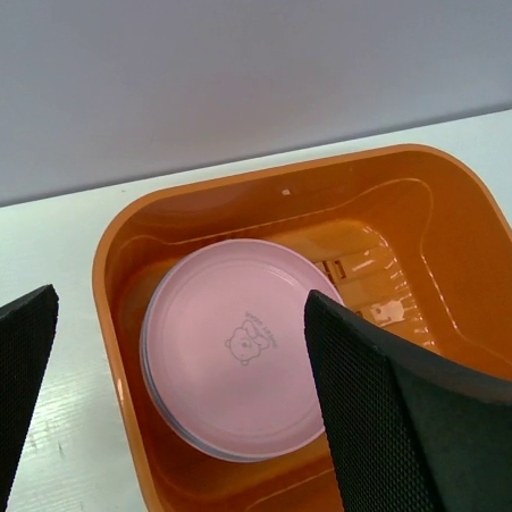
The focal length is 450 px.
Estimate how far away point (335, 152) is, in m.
0.62
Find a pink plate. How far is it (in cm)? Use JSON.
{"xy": [226, 364], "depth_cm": 43.1}
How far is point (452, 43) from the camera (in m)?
0.48
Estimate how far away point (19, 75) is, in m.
0.33
